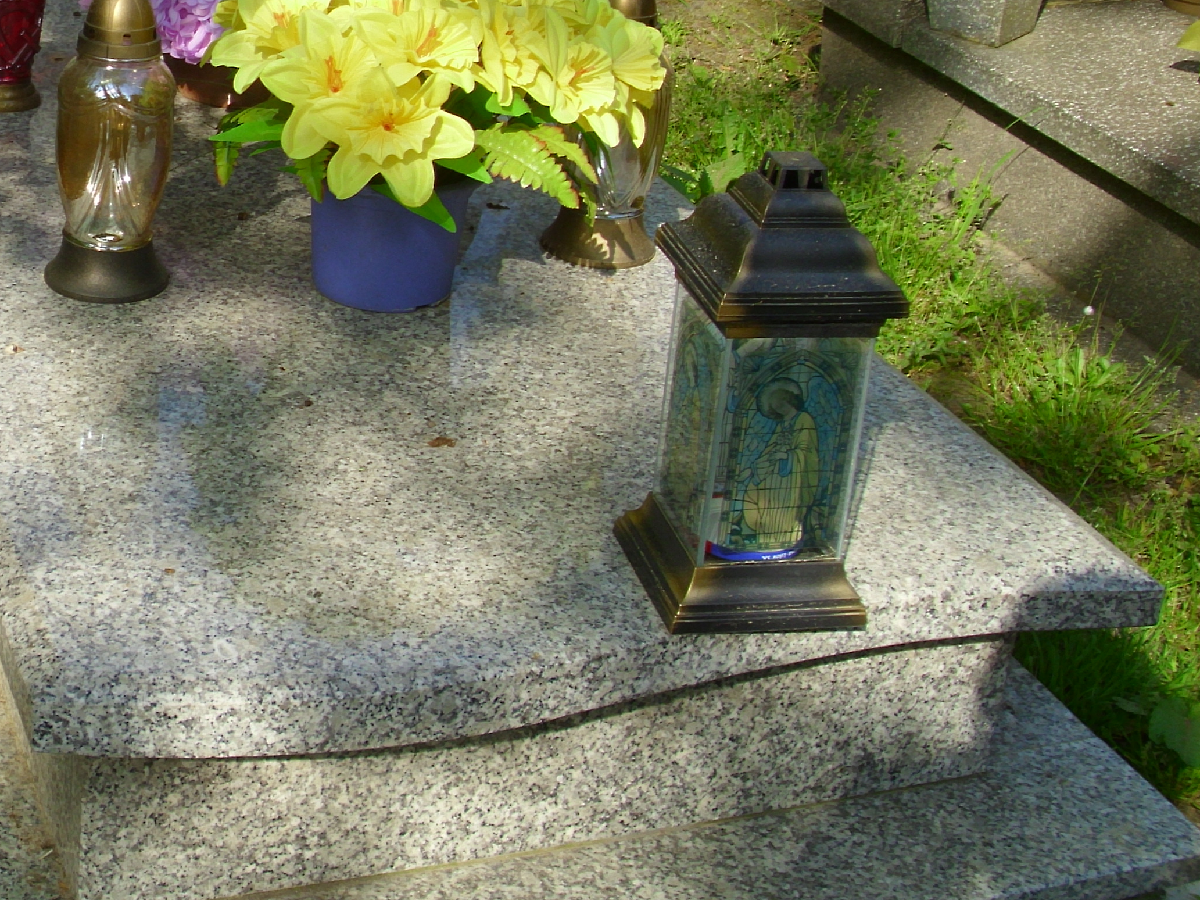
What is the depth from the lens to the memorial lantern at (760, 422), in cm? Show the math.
Edge pixels: (791, 152), (724, 632)
Physical size across the line of sight: about 31.6 cm
Apparent size = sqrt((791 - 724)^2 + (632 - 152)^2) = 485 px
Focal length: about 2140 px
Distance = focal length * physical size / apparent size = 2140 * 31.6 / 485 = 139.4 cm
